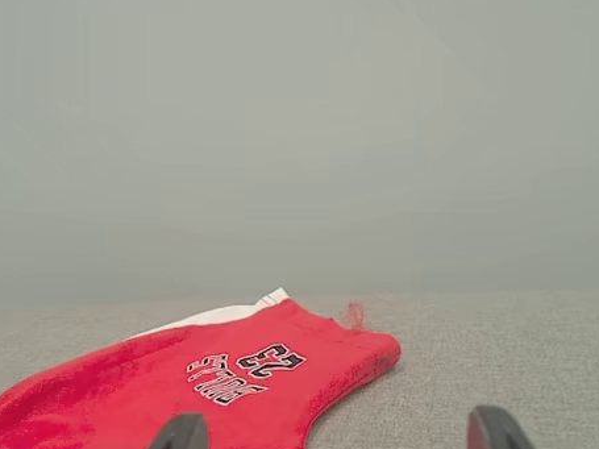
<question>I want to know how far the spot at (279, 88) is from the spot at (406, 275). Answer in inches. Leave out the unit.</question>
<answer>9.5</answer>
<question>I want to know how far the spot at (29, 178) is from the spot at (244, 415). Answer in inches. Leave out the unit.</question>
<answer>24.8</answer>
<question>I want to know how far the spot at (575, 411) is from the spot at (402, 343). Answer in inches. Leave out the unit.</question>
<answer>4.5</answer>
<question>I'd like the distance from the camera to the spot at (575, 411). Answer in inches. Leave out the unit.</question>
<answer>11.1</answer>
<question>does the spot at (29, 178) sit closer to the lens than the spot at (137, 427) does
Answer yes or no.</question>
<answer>No.</answer>
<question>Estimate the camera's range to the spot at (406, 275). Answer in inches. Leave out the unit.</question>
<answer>29.4</answer>
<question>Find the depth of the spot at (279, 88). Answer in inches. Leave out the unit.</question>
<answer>28.4</answer>
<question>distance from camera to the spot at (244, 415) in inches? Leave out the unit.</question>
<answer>12.0</answer>
